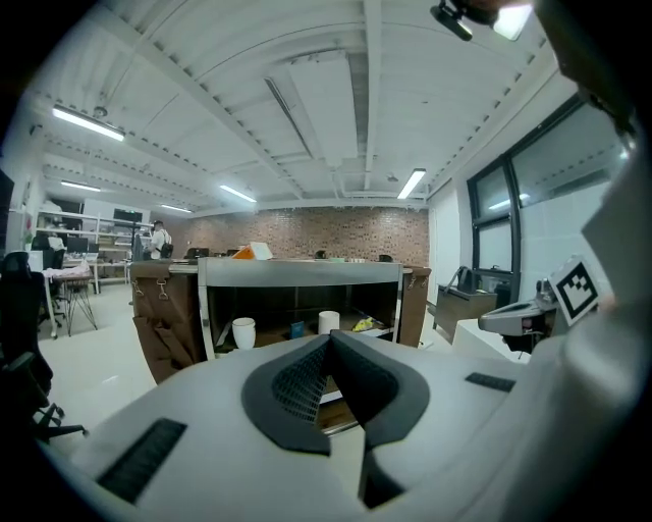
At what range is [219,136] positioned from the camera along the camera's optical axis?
168.4 cm

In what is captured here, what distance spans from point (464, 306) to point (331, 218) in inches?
135.29

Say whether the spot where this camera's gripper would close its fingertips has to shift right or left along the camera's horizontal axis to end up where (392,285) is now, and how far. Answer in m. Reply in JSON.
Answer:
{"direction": "right", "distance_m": 0.291}

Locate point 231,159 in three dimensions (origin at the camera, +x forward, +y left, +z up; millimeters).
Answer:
(2349, 1827, 1901)

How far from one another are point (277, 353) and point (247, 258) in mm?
453

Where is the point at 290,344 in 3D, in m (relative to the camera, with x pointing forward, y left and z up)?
(0.089, 0.023, -0.054)

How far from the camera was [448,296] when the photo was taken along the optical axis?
71.05 inches

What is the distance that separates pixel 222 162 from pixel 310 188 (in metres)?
2.165

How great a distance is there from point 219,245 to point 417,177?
564.4 cm

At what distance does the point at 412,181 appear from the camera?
94.94 inches

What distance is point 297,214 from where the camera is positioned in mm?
4162

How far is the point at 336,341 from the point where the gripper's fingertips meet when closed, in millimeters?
14

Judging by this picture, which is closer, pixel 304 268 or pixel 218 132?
pixel 304 268

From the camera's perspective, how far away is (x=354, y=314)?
85.9 cm

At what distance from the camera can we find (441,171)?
2.538 m

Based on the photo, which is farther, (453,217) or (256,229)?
(256,229)

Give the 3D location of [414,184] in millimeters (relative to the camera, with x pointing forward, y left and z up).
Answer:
(2488, -1612, 1406)

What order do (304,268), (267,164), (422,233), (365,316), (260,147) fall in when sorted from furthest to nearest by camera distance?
1. (422,233)
2. (267,164)
3. (260,147)
4. (365,316)
5. (304,268)

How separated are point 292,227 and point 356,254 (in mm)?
1873

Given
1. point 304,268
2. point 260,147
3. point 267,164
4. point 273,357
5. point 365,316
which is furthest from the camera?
point 267,164

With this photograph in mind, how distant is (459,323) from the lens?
1073 mm

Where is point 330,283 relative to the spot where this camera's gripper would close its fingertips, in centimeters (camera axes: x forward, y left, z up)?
(39.9, -0.2, -3.0)

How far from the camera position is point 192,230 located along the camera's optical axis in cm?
464.9

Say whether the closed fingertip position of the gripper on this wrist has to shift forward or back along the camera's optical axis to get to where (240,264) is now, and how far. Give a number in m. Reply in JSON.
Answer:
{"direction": "forward", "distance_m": 0.288}

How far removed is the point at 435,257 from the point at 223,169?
5256mm

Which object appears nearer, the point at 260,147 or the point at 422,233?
the point at 260,147

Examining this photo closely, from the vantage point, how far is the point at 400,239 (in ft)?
12.379
